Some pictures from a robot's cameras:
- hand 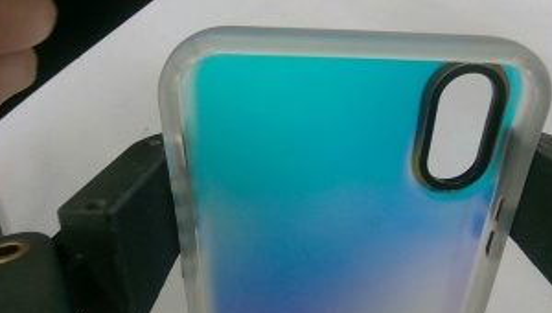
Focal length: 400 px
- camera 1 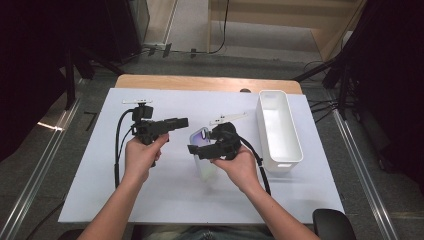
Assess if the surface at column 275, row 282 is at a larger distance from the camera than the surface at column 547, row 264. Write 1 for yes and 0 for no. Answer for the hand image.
1
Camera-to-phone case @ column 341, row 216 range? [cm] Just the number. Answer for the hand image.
8.9
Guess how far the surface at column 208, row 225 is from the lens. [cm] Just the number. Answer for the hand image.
9.2
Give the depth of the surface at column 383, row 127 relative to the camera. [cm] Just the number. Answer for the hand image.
7.9
